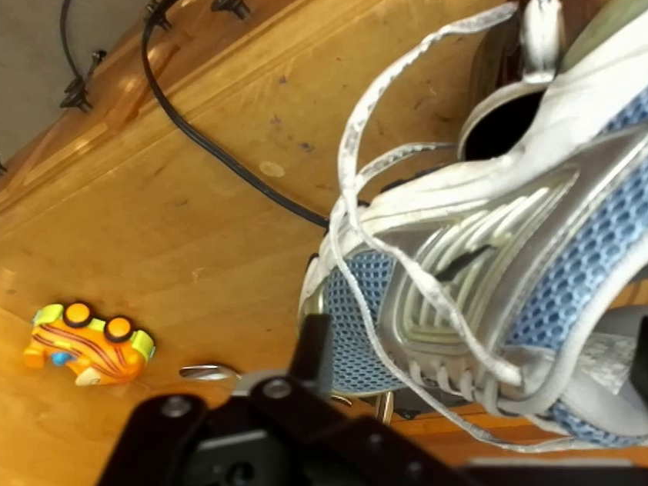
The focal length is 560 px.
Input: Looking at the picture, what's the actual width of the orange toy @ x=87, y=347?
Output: 7.6cm
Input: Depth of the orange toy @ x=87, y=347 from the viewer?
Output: 59.5cm
